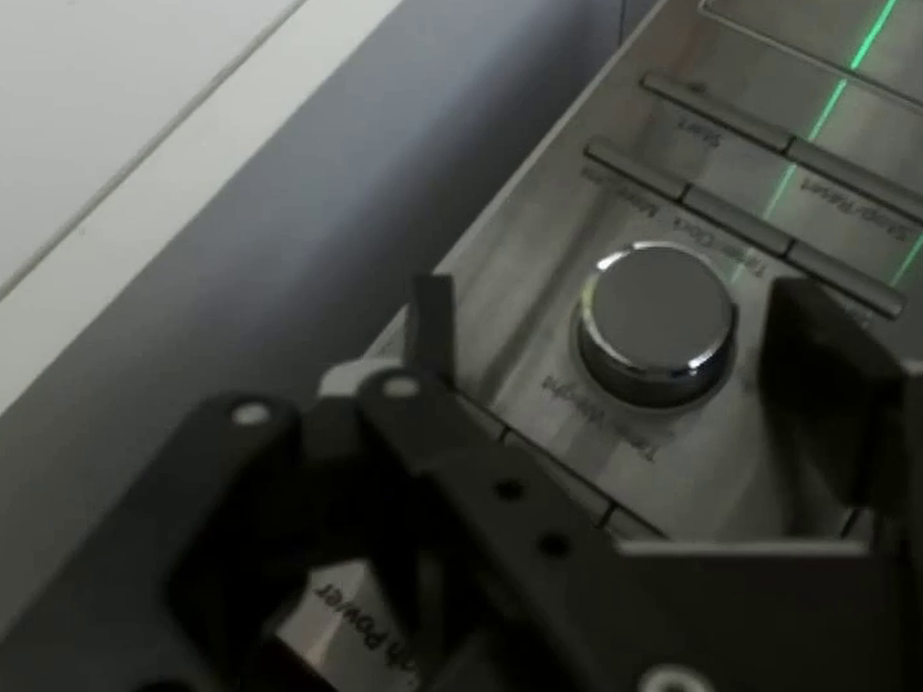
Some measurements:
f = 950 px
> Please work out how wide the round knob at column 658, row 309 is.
Around 0.026 m, I'd say.
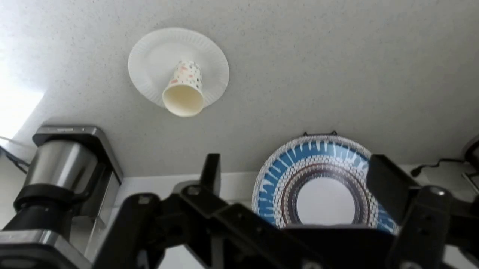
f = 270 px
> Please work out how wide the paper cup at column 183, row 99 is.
Around 0.077 m, I'd say.
